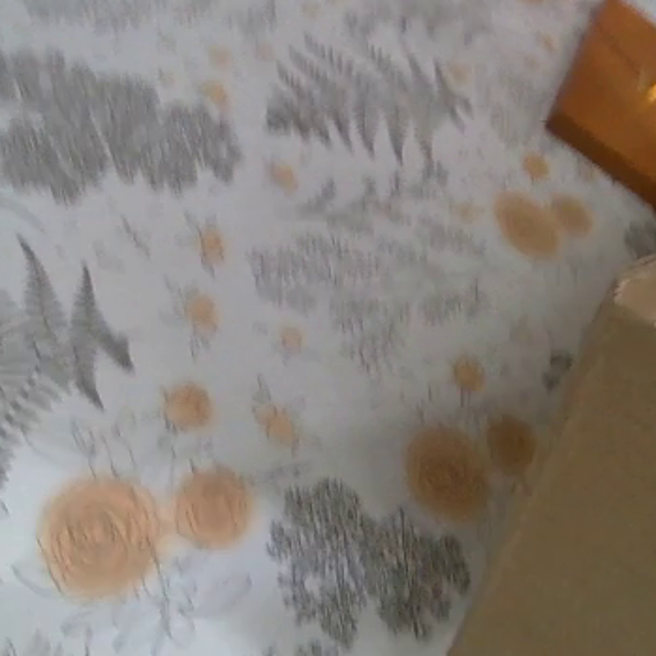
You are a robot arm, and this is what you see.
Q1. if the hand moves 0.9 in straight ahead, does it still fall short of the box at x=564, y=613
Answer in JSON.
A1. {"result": true}

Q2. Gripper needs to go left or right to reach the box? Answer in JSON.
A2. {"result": "right"}

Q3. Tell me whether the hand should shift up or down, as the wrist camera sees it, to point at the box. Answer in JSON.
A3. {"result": "down"}

